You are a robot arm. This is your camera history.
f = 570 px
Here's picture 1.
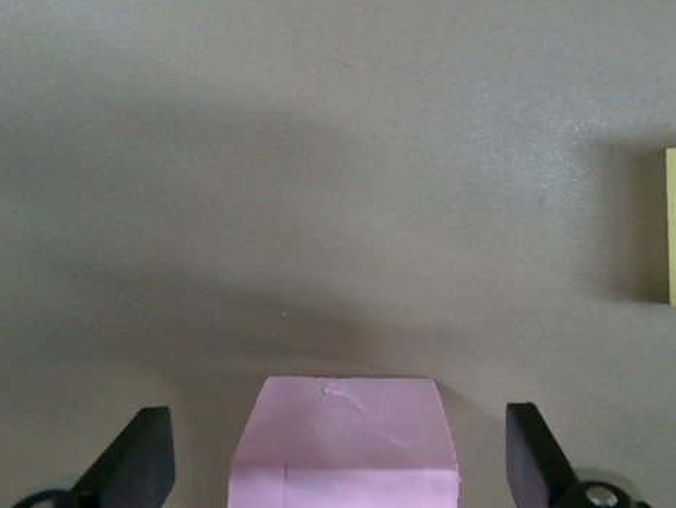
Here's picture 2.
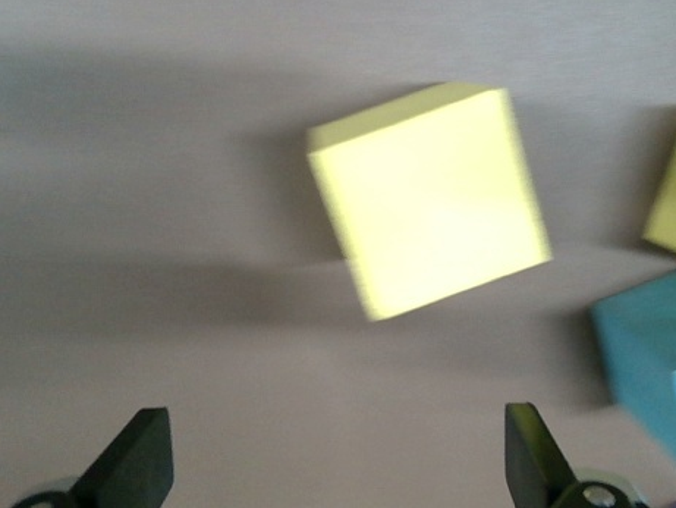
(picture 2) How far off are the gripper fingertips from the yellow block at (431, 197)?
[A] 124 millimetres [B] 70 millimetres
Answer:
B
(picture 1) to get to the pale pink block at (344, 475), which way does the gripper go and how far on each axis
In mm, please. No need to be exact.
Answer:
right 2 millimetres, down 9 millimetres, back 17 millimetres
